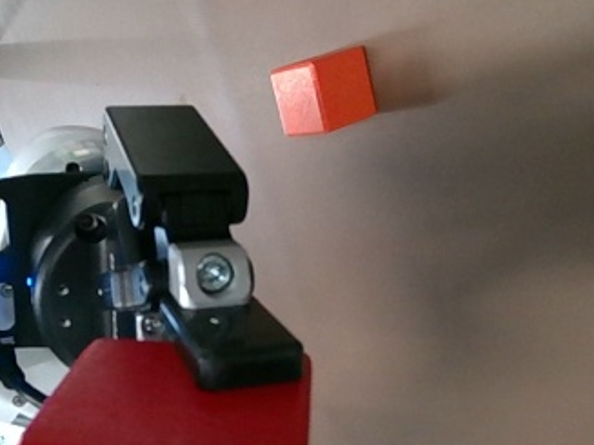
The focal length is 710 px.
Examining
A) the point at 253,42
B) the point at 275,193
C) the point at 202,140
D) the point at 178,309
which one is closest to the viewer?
the point at 178,309

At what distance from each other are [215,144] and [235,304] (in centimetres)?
6.7

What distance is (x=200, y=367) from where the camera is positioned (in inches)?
7.22

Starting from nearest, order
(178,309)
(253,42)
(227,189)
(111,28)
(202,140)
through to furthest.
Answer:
(178,309) < (227,189) < (202,140) < (253,42) < (111,28)

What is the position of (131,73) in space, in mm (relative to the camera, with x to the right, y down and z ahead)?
(-185, -164, 789)

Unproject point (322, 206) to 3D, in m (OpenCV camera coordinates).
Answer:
(0.020, -0.013, 0.605)

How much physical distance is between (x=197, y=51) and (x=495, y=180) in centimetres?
33.2

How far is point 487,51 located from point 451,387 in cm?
25.8

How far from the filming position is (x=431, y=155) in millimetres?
494

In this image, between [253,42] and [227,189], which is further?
[253,42]

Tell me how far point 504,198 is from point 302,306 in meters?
0.275

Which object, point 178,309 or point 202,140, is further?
point 202,140

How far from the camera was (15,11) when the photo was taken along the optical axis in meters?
1.000

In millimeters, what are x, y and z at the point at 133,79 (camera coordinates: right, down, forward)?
(-184, -159, 794)

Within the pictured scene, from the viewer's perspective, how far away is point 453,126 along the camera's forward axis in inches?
18.60

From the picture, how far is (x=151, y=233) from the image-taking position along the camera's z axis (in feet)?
0.756

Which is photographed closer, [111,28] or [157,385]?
[157,385]

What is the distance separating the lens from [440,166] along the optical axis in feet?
1.611

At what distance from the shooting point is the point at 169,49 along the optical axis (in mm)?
710

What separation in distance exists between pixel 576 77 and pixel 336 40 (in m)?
0.184

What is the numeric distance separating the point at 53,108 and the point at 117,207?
0.836 metres

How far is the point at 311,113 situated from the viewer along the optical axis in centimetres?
50.5

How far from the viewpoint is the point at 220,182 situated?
227 mm
